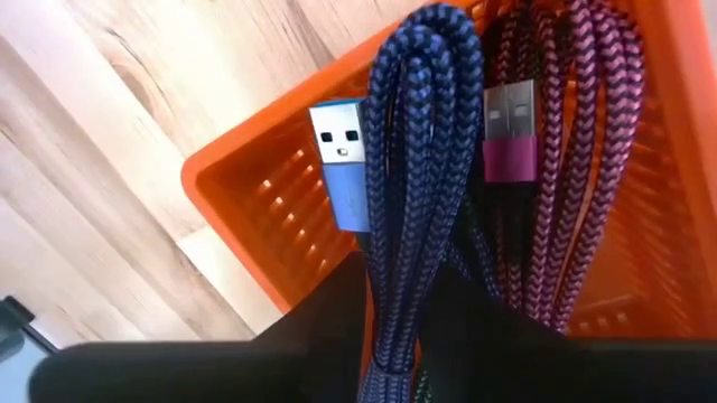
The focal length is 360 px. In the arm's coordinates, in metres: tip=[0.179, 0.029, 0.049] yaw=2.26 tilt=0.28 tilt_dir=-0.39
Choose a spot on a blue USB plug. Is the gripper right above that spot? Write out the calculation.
Blue USB plug: pixel (337, 113)
Where the gripper would land: (390, 266)
Offset right in the image ≈ -0.012 m
Offset up in the image ≈ 0.048 m
Image right, in the arm's axes = (cos(yaw), sin(yaw)) = (cos(2.26), sin(2.26)) = (-0.636, 0.772)
Image up, in the arm's axes = (-sin(yaw), cos(yaw)) = (-0.772, -0.636)
Move = offset right × image right + offset up × image up = -0.012 × (-0.636, 0.772) + 0.048 × (-0.772, -0.636) = (-0.029, -0.040) m
Target = tip + move = (0.179, 0.029) + (-0.029, -0.040) = (0.150, -0.011) m
Distance to move = √((-0.029)² + (-0.040)²) = 0.049 m
Lined up (within 0.02 m)? 0.049 ≥ 0.02, so no
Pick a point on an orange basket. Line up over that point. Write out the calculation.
Orange basket: pixel (254, 189)
Where the gripper would land: (390, 266)
Offset right in the image ≈ -0.045 m
Offset up in the image ≈ 0.018 m
Image right, in the arm's axes = (cos(yaw), sin(yaw)) = (cos(2.26), sin(2.26)) = (-0.636, 0.772)
Image up, in the arm's axes = (-sin(yaw), cos(yaw)) = (-0.772, -0.636)
Move = offset right × image right + offset up × image up = -0.045 × (-0.636, 0.772) + 0.018 × (-0.772, -0.636) = (0.015, -0.046) m
Target = tip + move = (0.179, 0.029) + (0.015, -0.046) = (0.194, -0.017) m
Distance to move = √(0.015² + (-0.046)²) = 0.048 m
Lined up to begin with (within 0.02 m)? 0.048 ≥ 0.02, so no
